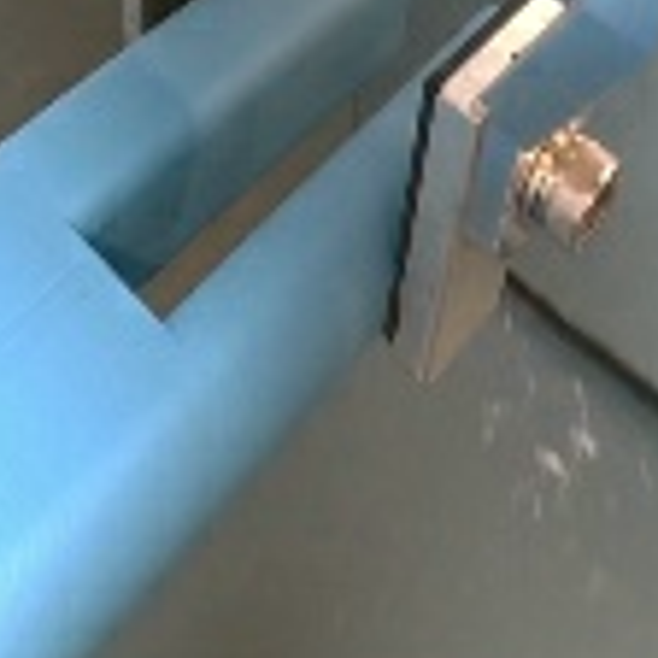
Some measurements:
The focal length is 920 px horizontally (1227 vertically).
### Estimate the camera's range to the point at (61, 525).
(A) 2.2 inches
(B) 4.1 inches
B

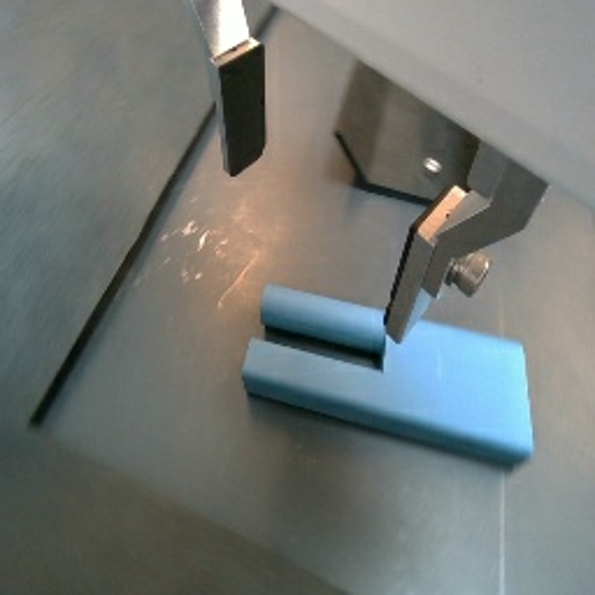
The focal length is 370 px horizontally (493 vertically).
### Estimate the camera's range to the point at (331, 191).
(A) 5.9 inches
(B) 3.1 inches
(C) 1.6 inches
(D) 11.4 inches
D

